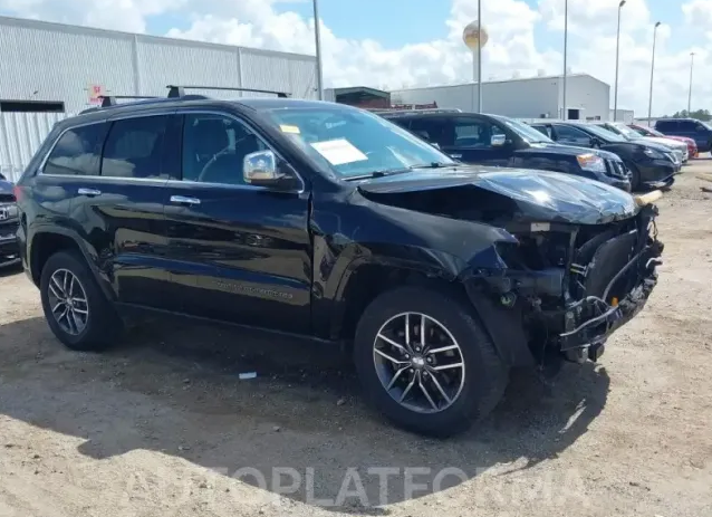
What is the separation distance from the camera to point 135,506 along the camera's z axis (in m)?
3.31

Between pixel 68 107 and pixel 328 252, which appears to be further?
pixel 68 107

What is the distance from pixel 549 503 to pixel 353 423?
1280 mm

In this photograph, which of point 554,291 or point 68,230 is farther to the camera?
point 68,230

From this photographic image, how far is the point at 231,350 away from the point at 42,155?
89.1 inches

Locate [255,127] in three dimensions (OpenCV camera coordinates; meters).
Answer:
(-0.63, -0.82, 4.35)

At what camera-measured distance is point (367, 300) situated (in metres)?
4.06

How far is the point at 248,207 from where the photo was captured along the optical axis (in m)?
4.25

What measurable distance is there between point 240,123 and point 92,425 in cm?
209

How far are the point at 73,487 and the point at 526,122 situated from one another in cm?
1326

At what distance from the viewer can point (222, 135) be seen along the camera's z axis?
458 centimetres

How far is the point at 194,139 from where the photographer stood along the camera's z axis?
470cm

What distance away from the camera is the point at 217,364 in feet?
17.0

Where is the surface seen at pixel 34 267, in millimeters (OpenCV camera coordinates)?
(-2706, 75, 5824)

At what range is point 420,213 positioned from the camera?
3699 mm

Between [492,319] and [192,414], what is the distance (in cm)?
202

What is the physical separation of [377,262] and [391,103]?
49.0 metres

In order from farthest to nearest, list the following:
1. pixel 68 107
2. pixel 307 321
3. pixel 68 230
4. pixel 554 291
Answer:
pixel 68 107 > pixel 68 230 > pixel 307 321 > pixel 554 291

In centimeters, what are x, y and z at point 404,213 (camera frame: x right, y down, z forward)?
(26, -24, 373)

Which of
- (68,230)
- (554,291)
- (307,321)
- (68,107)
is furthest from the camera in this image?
(68,107)

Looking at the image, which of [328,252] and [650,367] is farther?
[650,367]

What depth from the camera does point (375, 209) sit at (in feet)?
12.5

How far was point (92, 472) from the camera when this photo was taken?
12.0 feet
